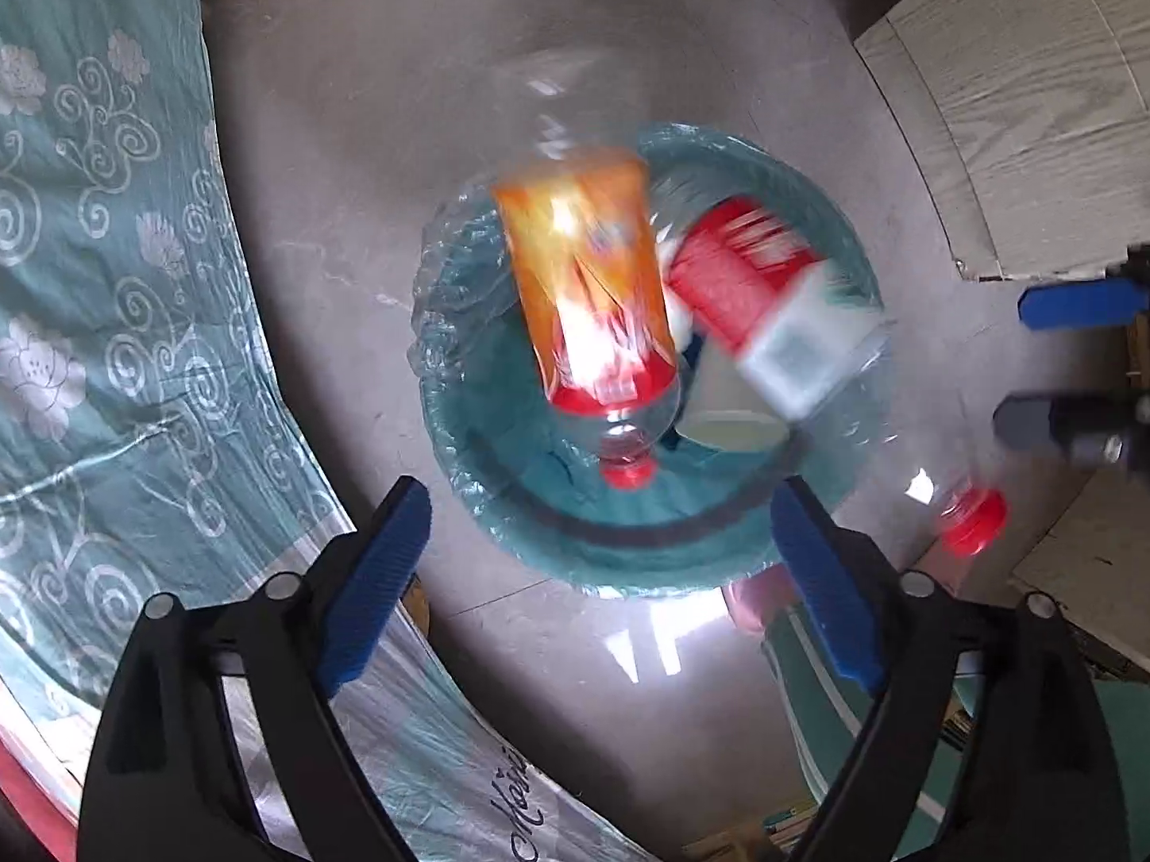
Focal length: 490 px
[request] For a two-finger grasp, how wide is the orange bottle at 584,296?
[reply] about 2.2in
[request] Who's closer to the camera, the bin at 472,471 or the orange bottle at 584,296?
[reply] the orange bottle
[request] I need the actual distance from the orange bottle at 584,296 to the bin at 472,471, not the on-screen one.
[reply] about 4.3in
